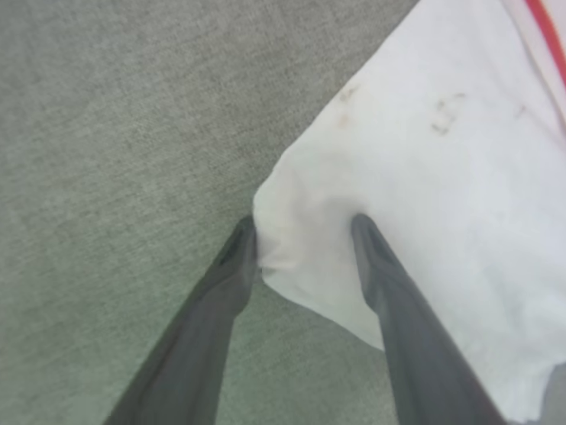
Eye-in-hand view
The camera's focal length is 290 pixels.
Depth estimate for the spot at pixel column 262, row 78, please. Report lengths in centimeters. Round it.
9
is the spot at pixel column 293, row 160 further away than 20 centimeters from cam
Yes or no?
no
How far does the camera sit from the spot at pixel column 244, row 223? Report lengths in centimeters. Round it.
9
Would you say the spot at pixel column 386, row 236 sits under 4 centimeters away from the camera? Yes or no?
no
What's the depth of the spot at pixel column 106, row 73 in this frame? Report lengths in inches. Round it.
4
